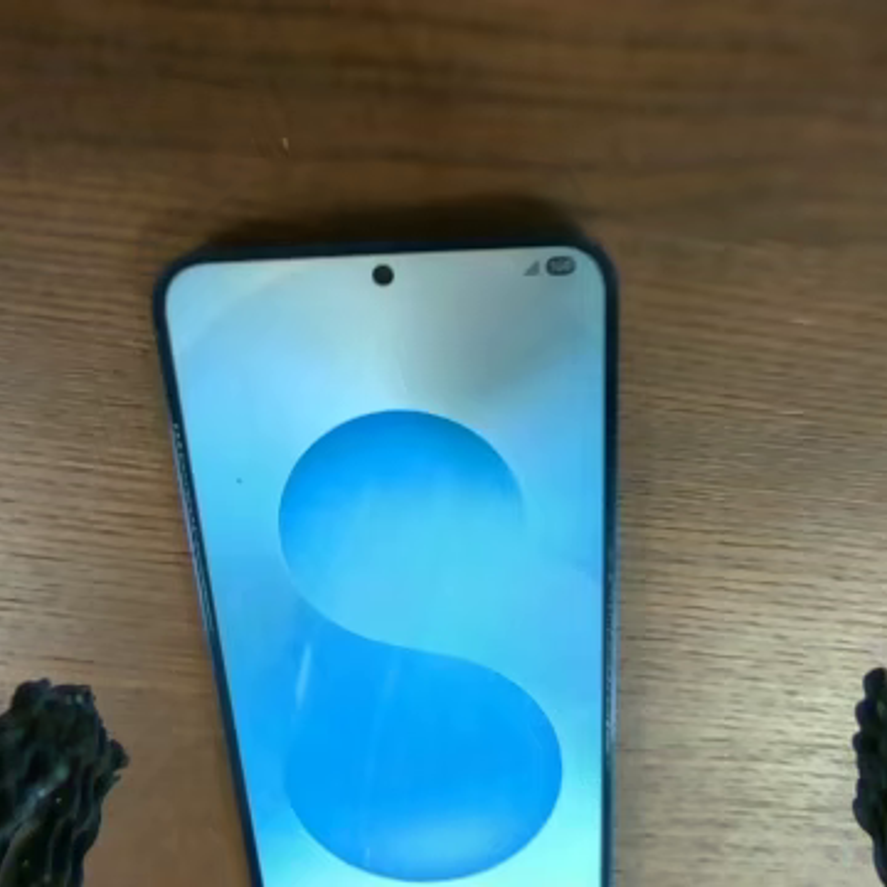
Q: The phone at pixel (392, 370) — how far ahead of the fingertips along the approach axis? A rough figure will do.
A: Approximately 55 mm.
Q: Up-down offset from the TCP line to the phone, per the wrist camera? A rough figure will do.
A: 24 mm up.
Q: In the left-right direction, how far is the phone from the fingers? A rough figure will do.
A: 15 mm to the left.
